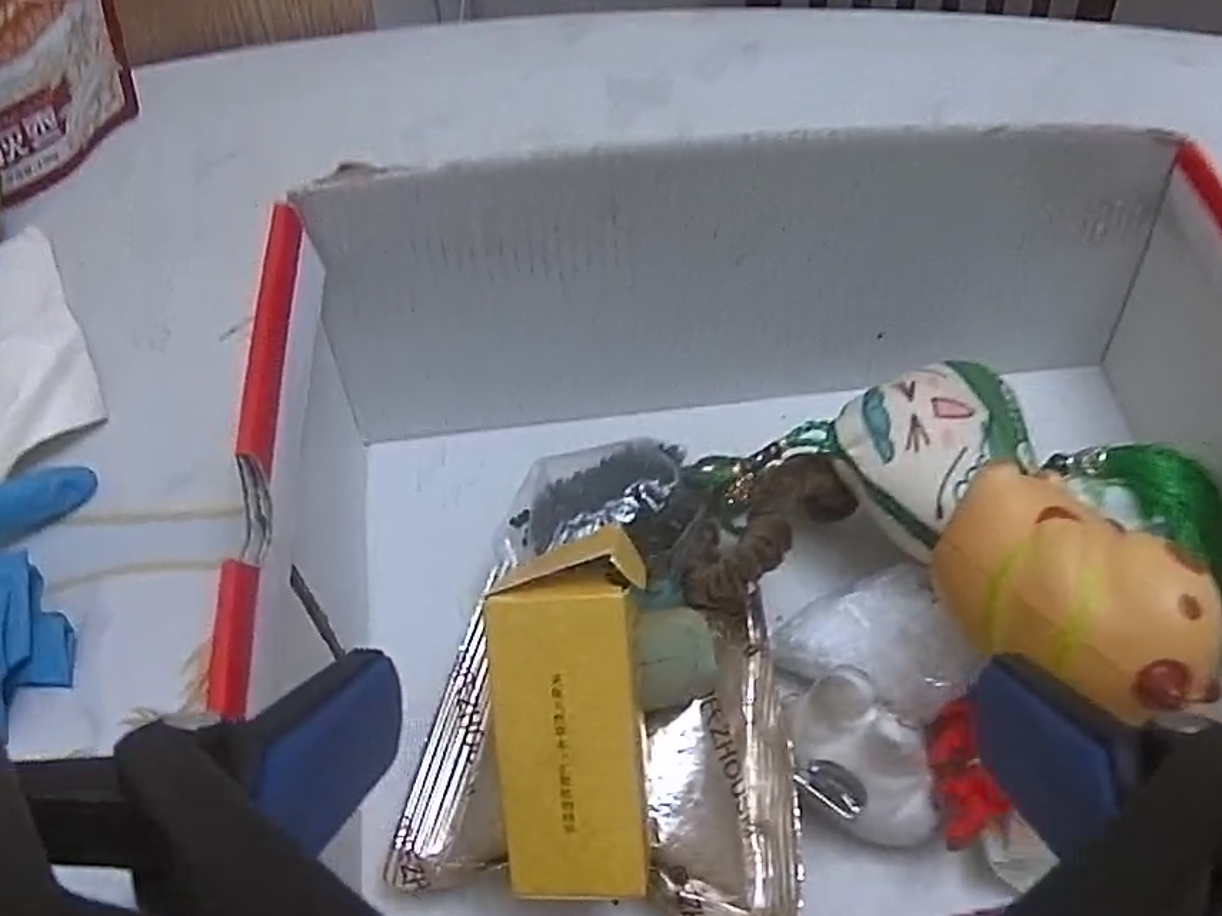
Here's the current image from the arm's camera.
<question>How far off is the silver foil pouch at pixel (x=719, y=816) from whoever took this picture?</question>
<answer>25.2 cm</answer>
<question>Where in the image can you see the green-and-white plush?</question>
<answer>(x=926, y=445)</answer>
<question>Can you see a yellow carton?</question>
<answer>yes</answer>
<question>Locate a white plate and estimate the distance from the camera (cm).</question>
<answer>not in this picture</answer>
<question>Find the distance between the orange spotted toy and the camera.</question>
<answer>21.7 cm</answer>
